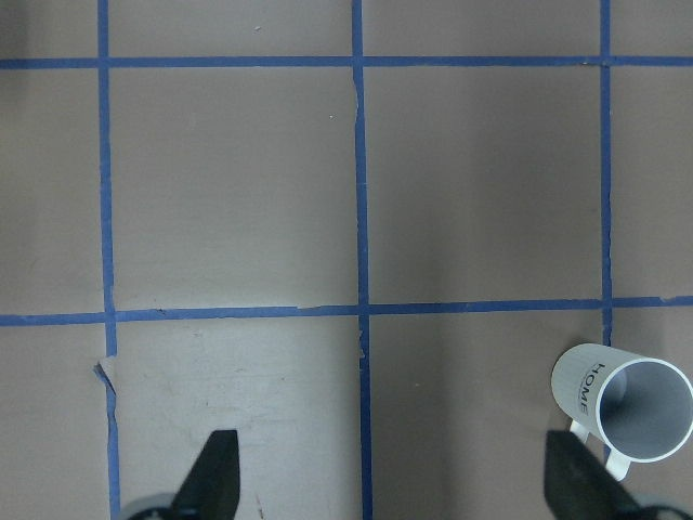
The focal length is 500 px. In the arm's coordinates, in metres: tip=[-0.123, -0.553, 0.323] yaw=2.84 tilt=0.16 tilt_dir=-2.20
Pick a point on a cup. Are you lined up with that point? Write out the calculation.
Cup: at (624, 398)
Going straight down, the gripper lands at: (348, 335)
Error right in the picture ≈ 0.264 m
Error up in the picture ≈ -0.067 m
Picture right, in the arm's axes = (cos(yaw), sin(yaw)) = (cos(2.84), sin(2.84)) = (-0.955, 0.297)
Picture up, in the arm's axes = (-sin(yaw), cos(yaw)) = (-0.297, -0.955)
Move = error right · picture right + error up · picture up = 0.264 · (-0.955, 0.297) + (-0.067) · (-0.297, -0.955) = (-0.232, 0.142) m
New position = tip + move = (-0.123, -0.553) + (-0.232, 0.142) = (-0.355, -0.411) m
Length of the move = √((-0.232)² + 0.142²) = 0.272 m
Lined up (within 0.02 m)? 0.272 ≥ 0.02, so no
